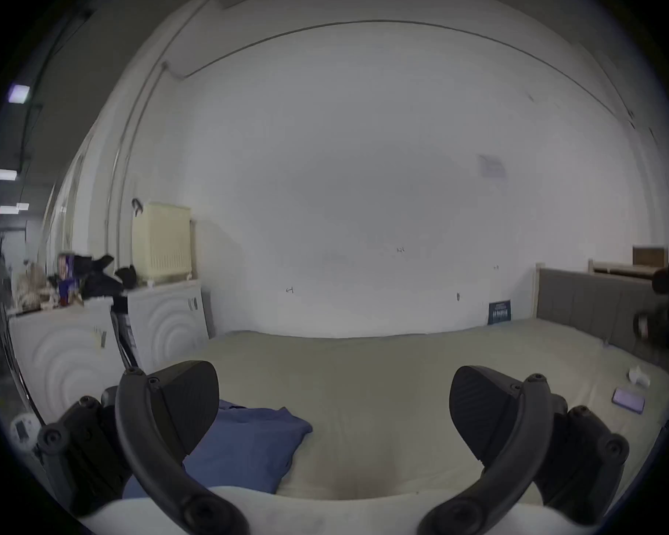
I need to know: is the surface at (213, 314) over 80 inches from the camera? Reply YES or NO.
NO

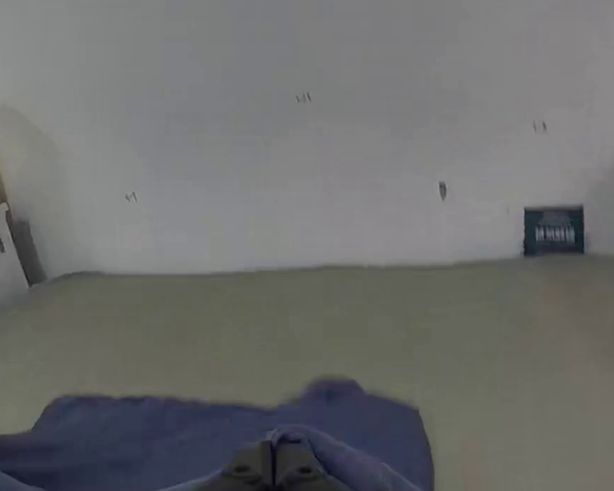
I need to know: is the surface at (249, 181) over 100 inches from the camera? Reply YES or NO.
NO

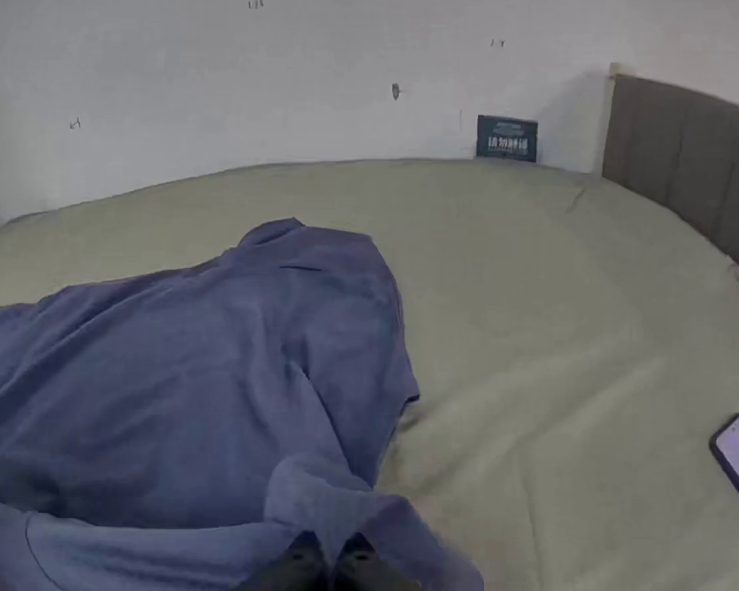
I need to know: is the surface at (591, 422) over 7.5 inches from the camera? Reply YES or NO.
YES

